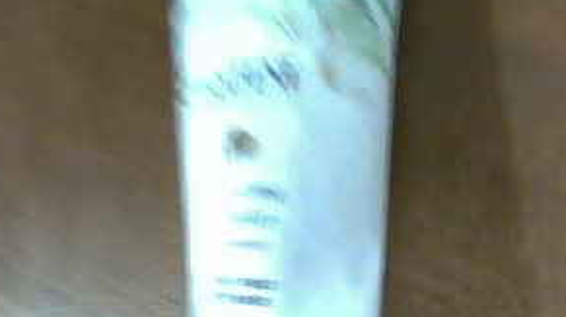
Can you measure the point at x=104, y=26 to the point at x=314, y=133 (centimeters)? I get 10.2cm.
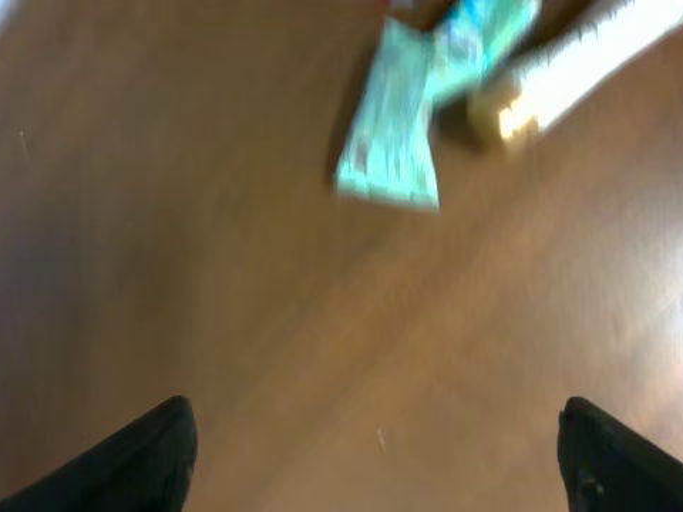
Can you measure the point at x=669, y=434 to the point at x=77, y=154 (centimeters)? I get 54.0cm.
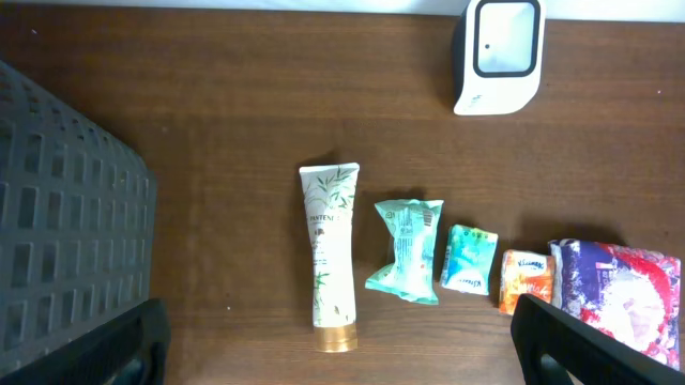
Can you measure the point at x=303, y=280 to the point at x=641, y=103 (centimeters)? I get 50.8cm.
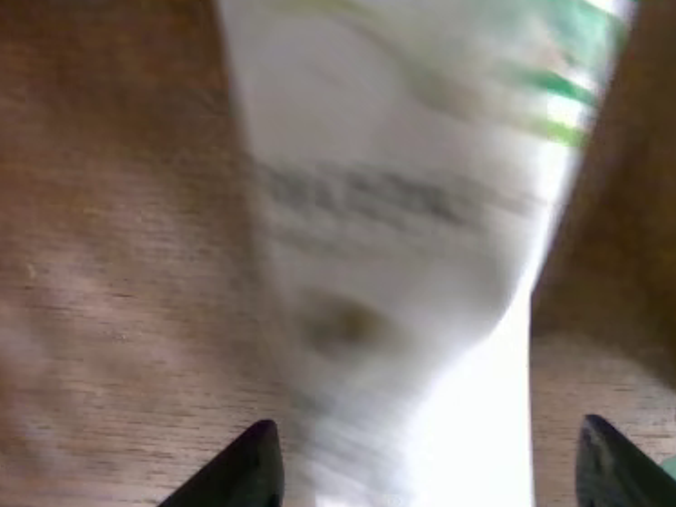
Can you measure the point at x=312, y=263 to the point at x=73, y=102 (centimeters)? I get 5.9cm.
